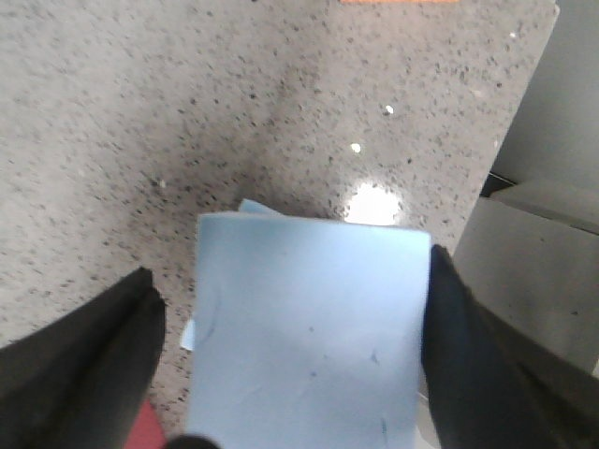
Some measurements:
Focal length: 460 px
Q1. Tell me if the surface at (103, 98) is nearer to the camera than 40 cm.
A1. yes

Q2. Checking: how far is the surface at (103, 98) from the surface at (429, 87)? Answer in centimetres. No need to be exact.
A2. I'd say 16 cm.

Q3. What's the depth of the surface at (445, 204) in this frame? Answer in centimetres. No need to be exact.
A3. That's 23 cm.

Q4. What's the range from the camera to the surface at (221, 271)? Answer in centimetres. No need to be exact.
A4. The depth is 11 cm.

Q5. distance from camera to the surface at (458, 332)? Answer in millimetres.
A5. 95 mm or so.

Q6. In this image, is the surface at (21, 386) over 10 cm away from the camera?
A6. no

